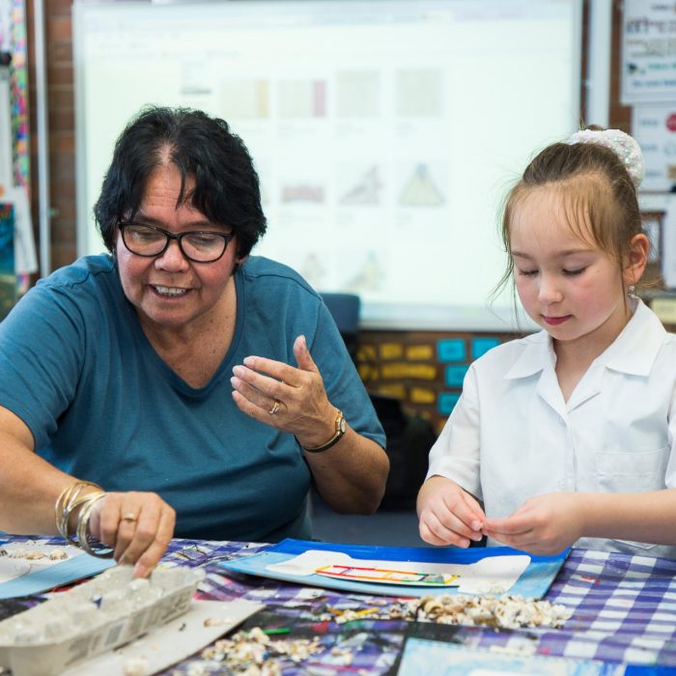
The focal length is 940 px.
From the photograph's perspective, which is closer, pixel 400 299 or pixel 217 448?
pixel 217 448

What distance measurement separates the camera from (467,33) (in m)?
3.32

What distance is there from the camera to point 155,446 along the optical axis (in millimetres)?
1454

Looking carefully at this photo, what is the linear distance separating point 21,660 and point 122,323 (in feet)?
2.48

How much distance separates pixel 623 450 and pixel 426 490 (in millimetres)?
282

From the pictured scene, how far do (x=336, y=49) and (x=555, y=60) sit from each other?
2.58 ft

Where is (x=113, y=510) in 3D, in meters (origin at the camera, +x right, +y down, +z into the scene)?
(-0.25, 0.19, 1.05)

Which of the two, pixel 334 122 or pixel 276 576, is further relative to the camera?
pixel 334 122

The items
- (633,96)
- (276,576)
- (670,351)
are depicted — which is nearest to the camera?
(276,576)

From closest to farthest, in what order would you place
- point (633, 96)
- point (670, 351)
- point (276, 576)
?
point (276, 576), point (670, 351), point (633, 96)

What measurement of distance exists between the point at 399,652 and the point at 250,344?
77 centimetres

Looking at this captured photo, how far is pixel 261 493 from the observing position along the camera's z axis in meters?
1.49

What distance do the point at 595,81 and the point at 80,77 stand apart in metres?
1.93

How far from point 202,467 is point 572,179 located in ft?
2.29

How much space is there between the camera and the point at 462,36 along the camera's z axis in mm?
3328

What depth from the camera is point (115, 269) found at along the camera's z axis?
156 cm

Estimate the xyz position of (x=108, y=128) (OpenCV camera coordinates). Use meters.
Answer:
(-0.89, -0.82, 3.68)

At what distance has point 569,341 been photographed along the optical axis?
4.65 ft

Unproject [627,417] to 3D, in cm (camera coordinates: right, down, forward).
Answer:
(40, 11, 132)

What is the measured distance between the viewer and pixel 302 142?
353 centimetres

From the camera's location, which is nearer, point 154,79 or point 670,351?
point 670,351

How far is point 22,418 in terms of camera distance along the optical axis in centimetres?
130

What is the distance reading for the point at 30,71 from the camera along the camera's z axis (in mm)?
3727
